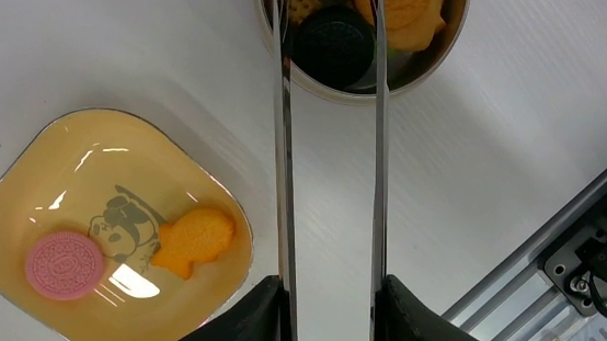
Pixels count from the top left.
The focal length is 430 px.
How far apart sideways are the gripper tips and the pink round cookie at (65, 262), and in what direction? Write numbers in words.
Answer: Seventeen centimetres left
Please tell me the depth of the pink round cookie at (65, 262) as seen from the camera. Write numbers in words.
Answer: Twenty-eight centimetres
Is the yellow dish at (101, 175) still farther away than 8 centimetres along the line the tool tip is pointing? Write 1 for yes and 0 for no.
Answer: 1
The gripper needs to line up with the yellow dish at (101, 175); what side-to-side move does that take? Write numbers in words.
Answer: Fifteen centimetres left
